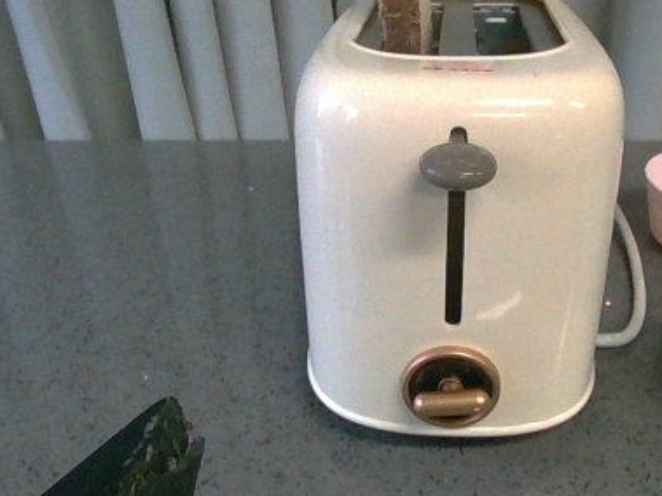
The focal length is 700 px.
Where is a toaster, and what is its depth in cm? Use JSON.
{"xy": [460, 165], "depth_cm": 21.6}
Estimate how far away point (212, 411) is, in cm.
32.6
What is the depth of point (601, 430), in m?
0.313
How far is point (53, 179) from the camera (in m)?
0.574
